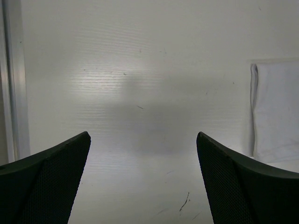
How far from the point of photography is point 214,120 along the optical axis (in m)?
0.316

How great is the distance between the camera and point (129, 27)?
0.915ft

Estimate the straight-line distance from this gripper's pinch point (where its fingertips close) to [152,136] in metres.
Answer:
0.161

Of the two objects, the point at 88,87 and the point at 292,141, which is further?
the point at 292,141

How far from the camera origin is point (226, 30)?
0.967 feet

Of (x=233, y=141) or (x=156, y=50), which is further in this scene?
(x=233, y=141)

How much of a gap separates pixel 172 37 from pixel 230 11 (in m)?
0.102

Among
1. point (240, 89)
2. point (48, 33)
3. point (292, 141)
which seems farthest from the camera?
point (292, 141)

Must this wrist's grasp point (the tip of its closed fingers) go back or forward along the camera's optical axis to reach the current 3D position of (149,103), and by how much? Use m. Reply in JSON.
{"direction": "forward", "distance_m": 0.150}

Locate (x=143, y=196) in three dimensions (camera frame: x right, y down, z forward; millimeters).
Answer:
(-10, 146, 324)

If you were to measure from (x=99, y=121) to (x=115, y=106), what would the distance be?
36mm

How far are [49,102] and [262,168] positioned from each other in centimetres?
29.3

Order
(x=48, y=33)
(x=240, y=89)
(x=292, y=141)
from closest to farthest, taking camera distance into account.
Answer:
(x=48, y=33) → (x=240, y=89) → (x=292, y=141)

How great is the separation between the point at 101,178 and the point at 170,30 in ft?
0.875

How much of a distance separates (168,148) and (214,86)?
0.130 m

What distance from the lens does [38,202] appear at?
80 millimetres

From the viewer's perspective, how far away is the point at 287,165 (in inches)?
13.55

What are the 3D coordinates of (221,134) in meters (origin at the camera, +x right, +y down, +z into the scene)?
(0.127, 0.037, 0.321)

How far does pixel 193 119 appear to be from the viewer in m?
0.312

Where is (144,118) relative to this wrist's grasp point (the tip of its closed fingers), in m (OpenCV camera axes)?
(-0.003, -0.008, 0.153)

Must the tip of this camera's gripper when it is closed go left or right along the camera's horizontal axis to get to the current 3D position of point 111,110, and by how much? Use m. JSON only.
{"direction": "left", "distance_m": 0.055}

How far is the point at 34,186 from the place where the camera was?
77 millimetres

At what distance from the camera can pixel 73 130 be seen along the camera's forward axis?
293 millimetres

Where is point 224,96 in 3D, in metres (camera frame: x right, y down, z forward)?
(0.127, -0.030, 0.311)

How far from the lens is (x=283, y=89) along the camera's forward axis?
12.51 inches

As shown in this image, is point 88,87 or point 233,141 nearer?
point 88,87

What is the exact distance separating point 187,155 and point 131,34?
220 millimetres
